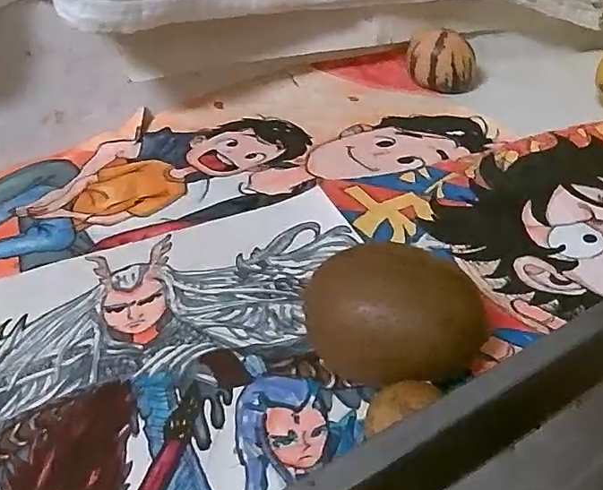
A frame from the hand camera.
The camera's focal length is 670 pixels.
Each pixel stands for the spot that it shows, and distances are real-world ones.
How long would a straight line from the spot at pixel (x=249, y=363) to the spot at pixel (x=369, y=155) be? ~19.4 centimeters
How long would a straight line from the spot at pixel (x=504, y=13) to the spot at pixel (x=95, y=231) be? ~36.3 centimeters
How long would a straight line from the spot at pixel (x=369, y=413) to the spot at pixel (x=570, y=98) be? ~35.6 centimeters
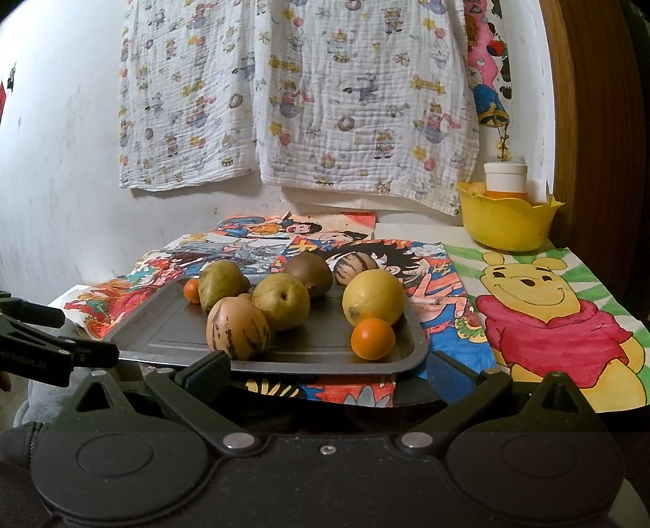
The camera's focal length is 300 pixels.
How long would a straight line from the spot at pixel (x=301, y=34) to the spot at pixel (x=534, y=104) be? ~54.0 centimeters
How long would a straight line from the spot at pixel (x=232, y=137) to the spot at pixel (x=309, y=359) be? ~59.1 centimeters
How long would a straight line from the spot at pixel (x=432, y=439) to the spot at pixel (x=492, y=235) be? ~49.6 centimeters
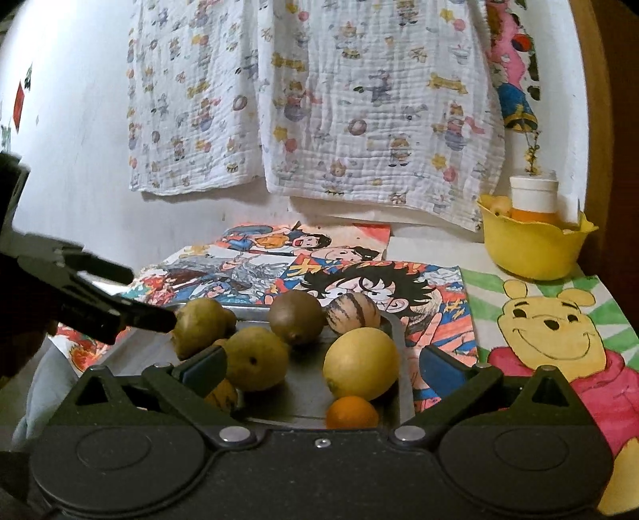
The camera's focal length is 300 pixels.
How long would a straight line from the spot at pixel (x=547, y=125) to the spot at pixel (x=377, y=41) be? ~36.4 centimeters
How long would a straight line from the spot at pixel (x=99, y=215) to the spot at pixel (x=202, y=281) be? ~91.6 centimeters
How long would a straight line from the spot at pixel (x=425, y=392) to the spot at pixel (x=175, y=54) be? ~89.5 centimeters
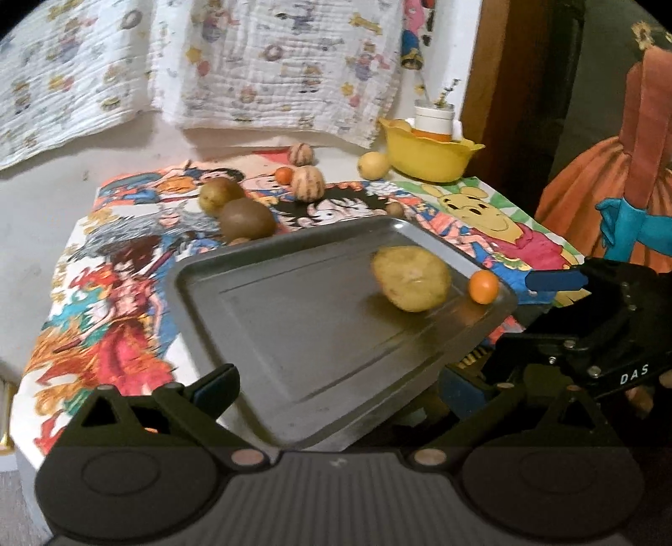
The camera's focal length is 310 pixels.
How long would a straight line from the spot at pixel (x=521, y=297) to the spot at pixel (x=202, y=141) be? ~55.4 centimeters
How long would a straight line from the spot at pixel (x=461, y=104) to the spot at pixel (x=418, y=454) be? ~78.1 centimeters
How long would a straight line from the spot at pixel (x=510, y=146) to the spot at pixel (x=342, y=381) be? ~75.2 centimeters
